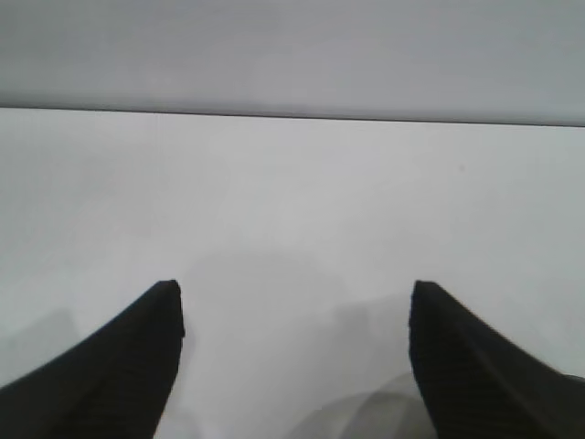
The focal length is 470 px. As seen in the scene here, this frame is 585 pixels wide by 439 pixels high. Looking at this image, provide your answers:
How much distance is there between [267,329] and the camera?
0.975 ft

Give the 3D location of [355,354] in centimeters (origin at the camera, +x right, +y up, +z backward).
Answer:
(3.9, -10.0, -32.3)

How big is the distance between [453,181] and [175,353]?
0.401 meters

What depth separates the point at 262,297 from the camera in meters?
0.305

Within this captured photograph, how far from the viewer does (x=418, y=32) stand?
1.090ft

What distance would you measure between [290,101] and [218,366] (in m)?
0.207

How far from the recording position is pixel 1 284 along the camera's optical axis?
0.234m

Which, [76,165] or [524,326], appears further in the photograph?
[524,326]

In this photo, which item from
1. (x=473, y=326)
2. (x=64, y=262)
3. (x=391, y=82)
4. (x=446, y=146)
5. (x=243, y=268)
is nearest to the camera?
(x=473, y=326)

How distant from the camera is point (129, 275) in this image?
0.877 feet

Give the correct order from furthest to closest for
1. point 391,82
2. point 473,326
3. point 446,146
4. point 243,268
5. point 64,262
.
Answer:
point 446,146 → point 391,82 → point 243,268 → point 64,262 → point 473,326

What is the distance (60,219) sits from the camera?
0.261 metres

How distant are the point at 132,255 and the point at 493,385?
234 millimetres

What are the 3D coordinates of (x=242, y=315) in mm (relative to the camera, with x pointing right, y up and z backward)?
(-34, -67, -293)

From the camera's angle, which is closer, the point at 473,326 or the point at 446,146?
the point at 473,326

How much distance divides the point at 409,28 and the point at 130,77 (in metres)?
0.188

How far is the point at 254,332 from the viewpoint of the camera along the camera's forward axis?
292 mm

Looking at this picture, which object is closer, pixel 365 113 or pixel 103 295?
pixel 103 295

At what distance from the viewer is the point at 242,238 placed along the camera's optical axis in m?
0.315

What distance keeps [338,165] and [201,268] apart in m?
0.153

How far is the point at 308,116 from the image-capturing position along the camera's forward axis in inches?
15.93

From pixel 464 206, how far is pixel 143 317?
0.404 m

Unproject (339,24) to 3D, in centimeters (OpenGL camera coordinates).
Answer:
(2.6, 11.6, -30.0)
